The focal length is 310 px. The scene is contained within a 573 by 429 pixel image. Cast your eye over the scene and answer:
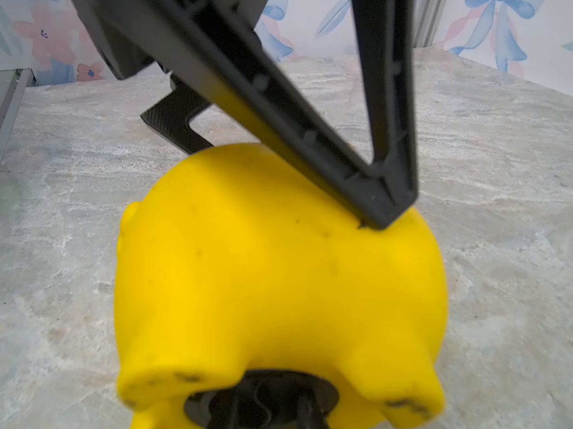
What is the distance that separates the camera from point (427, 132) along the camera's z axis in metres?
0.368

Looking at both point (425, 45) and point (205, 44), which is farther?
point (425, 45)

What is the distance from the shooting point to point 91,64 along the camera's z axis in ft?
1.539

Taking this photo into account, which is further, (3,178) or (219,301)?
(3,178)

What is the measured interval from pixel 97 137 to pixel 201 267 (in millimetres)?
302

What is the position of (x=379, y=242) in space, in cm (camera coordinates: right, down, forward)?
(2.3, 0.7, 8.0)

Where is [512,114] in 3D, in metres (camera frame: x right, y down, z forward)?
(0.285, -0.116, 0.423)

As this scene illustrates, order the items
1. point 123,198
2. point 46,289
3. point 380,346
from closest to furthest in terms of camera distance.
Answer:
point 380,346 → point 46,289 → point 123,198

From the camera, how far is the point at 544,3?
1.743 feet

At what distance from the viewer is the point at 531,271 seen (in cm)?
21.4

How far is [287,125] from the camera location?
6.4 cm

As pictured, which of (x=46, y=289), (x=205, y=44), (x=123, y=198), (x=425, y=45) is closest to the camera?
(x=205, y=44)

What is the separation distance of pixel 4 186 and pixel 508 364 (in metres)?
0.357

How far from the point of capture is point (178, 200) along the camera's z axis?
0.082 metres

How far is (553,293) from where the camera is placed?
0.202 m

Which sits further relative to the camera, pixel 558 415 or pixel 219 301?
pixel 558 415

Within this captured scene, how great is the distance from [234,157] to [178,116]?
0.075 meters

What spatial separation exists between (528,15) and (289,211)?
0.684 m

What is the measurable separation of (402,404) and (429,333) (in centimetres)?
1.9

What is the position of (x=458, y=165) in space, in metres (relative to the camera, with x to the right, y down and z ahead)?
(0.165, -0.043, 0.316)

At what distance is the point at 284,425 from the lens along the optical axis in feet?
0.274

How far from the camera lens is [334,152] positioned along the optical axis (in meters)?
0.072

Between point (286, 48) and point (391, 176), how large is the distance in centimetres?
59.1
